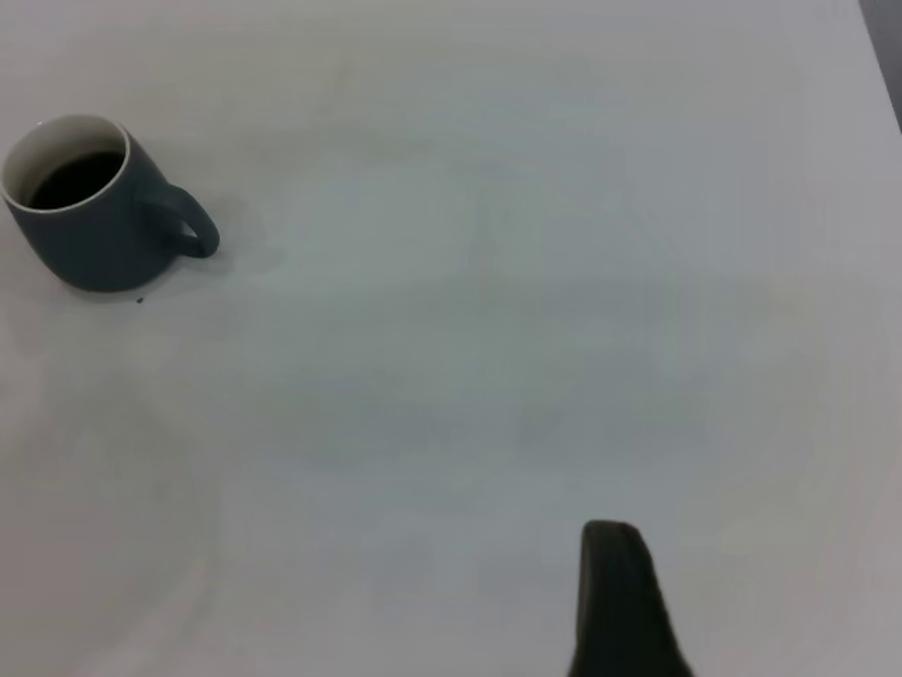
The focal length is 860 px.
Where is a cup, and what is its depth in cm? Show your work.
Position in the image: (123, 243)
Edges: (47, 266), (152, 161)
Size in the image = sqrt((152 - 47)^2 + (266 - 161)^2) = 148 px
Actual size: about 9.1 cm
Depth = focal length * actual size / size in the image = 860 * 9.1 / 148 = 52.9 cm
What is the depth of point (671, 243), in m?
0.562
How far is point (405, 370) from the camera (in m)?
0.525
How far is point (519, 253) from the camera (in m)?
0.563
